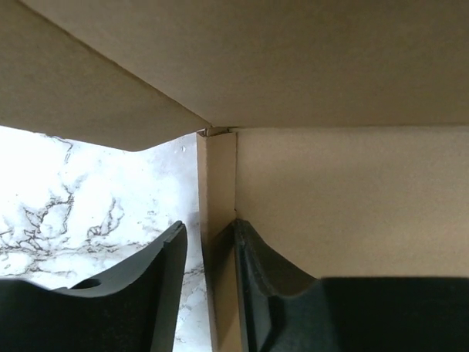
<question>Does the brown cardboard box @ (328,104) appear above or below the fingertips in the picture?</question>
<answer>above</answer>
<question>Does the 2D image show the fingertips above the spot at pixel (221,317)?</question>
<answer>yes</answer>
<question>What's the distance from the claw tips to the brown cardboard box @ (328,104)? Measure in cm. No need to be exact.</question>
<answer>8</answer>
